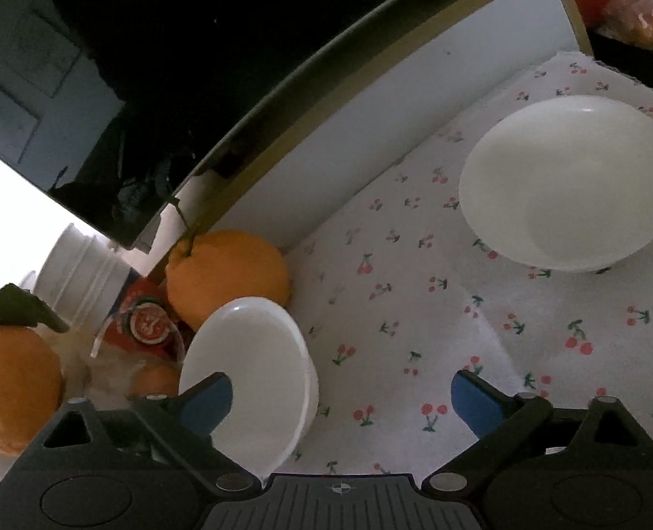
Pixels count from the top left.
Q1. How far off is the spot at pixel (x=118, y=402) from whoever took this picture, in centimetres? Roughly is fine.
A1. 22 cm.

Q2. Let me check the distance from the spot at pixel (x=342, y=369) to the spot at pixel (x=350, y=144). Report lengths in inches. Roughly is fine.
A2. Best guess: 7 in.

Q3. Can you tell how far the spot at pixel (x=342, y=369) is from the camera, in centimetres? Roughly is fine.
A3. Around 22 cm.

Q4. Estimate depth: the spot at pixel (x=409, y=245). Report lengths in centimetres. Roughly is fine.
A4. Close to 24 cm.

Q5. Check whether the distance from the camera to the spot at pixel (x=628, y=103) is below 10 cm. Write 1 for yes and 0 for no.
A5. 0

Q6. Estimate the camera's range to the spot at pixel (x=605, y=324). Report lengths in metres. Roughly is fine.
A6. The depth is 0.13 m.

